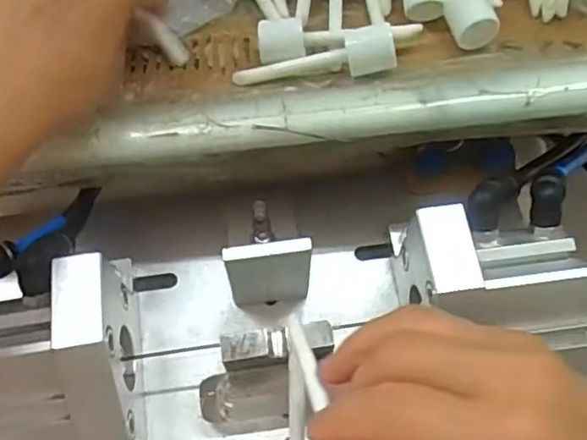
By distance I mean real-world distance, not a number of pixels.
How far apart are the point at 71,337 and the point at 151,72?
13.8 centimetres

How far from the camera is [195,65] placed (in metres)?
0.305

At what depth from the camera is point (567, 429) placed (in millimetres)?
167

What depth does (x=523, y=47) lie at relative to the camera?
0.948ft

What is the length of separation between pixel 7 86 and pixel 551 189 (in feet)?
0.711

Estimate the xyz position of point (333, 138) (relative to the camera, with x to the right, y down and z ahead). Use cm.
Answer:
(1.7, -3.5, 26.7)

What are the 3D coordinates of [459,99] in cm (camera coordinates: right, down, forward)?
(7.1, -5.1, 26.3)

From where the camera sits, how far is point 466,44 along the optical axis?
0.951 ft

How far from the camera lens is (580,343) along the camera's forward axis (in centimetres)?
25.8

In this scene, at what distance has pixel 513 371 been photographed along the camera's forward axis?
173 millimetres

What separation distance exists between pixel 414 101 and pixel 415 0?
0.213ft

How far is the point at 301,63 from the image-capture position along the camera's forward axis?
288mm

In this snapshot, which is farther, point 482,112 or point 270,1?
point 270,1

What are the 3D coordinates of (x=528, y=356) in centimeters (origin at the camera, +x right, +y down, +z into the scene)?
(6.7, 3.9, 17.7)

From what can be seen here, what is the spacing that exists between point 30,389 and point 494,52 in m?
0.250

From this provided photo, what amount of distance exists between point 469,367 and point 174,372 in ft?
0.548

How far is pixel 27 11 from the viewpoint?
0.756 ft

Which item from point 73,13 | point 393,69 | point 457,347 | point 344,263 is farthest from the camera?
point 344,263

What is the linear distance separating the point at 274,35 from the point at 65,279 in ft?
0.468

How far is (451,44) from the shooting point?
0.297 m

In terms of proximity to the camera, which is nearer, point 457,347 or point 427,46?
point 457,347

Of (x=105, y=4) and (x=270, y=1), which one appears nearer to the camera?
(x=105, y=4)

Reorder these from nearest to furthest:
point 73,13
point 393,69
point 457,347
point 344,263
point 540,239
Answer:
point 457,347 < point 73,13 < point 540,239 < point 393,69 < point 344,263
